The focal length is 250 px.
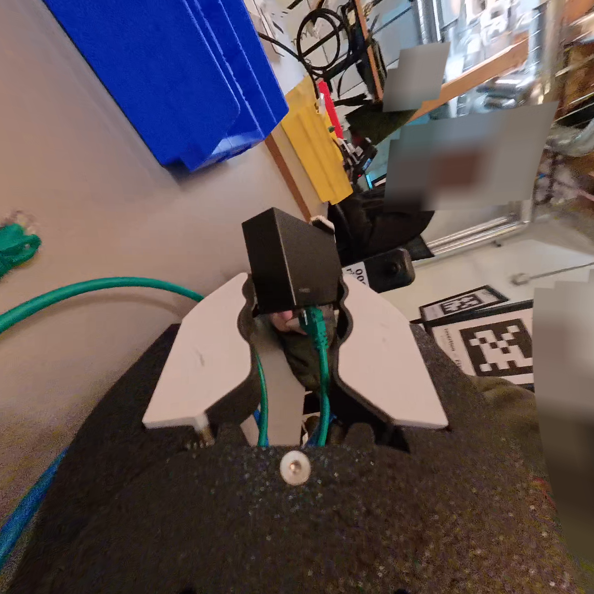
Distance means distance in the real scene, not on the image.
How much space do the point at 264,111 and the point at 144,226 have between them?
274 millimetres

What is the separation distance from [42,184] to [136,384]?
0.551 ft

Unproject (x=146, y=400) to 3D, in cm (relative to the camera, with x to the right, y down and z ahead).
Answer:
(-4.0, 2.7, 6.5)

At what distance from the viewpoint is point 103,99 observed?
0.209m

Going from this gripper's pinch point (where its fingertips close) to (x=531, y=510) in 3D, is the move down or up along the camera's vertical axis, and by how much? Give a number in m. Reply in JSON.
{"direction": "down", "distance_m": 0.050}

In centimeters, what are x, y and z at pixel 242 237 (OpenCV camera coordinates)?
(-7.5, -8.2, 34.2)

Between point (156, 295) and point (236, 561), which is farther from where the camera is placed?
point (156, 295)

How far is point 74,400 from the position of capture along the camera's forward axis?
0.137 m

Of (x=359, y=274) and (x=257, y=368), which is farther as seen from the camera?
(x=359, y=274)

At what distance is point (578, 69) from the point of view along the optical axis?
2730 mm

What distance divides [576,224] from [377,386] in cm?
462.1

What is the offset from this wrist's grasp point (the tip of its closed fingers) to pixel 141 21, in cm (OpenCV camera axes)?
(-11.2, -18.7, 3.6)

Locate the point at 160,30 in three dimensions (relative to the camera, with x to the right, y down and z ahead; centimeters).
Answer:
(-9.8, -19.2, 17.9)

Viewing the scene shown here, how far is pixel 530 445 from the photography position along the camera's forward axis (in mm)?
331

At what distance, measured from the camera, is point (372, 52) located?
6.786 feet

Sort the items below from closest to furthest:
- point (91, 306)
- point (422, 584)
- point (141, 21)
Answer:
point (422, 584)
point (91, 306)
point (141, 21)

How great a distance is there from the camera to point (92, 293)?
0.160 meters

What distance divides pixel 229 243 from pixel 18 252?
195 millimetres

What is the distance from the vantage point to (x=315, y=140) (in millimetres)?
666

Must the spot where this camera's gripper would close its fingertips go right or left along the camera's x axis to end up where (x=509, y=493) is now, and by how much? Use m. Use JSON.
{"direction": "right", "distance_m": 0.042}

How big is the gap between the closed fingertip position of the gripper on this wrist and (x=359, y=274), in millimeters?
185

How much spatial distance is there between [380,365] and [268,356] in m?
0.252

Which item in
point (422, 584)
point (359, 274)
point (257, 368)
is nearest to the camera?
point (422, 584)

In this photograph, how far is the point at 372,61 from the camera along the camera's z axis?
2116mm

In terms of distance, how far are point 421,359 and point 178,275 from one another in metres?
0.212

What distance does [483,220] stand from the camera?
370.1 cm

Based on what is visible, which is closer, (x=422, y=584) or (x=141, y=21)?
(x=422, y=584)
